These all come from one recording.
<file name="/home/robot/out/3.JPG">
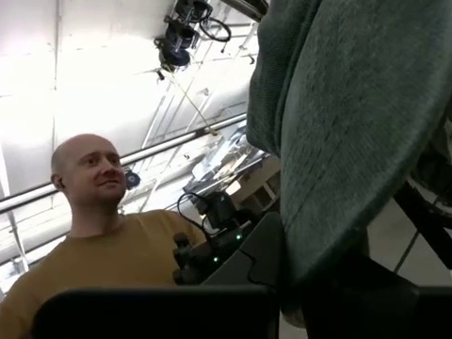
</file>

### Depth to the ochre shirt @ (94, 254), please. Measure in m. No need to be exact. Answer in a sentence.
Along the camera's viewing axis, the ochre shirt @ (94, 254) is 0.6 m out.

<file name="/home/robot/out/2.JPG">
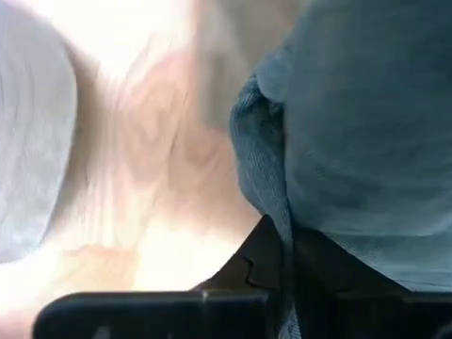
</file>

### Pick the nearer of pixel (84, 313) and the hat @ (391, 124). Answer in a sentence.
Of pixel (84, 313) and the hat @ (391, 124), the one in front from the camera's view is pixel (84, 313).

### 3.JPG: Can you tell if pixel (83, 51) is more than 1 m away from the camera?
Yes.

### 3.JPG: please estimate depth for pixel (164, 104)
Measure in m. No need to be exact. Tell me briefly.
The depth of pixel (164, 104) is 4.0 m.

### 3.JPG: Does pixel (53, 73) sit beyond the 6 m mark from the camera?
No.

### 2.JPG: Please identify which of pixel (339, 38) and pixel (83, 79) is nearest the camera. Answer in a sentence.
Of pixel (339, 38) and pixel (83, 79), nearest the camera position is pixel (339, 38).

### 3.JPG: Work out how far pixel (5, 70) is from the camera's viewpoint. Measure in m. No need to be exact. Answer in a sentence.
Relative to the camera, pixel (5, 70) sits at a depth of 2.5 m.

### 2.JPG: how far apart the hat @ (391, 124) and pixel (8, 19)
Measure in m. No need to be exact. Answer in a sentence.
The distance of the hat @ (391, 124) from pixel (8, 19) is about 0.2 m.

